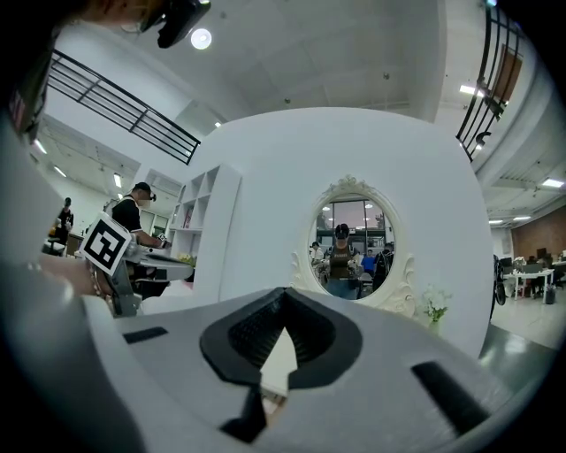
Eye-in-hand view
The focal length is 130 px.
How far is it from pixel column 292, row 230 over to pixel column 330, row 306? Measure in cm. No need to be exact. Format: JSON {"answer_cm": 78}
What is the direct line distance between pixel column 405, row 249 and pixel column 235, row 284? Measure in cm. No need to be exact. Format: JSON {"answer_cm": 113}
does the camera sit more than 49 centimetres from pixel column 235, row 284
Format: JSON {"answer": true}
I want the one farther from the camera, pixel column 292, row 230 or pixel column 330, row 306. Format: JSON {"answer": "pixel column 292, row 230"}
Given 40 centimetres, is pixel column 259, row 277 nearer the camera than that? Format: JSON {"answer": false}
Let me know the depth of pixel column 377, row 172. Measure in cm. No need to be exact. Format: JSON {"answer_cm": 68}
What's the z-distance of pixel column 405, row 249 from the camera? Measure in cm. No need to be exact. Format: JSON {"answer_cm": 49}
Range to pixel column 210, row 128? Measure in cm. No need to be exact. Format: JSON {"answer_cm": 371}
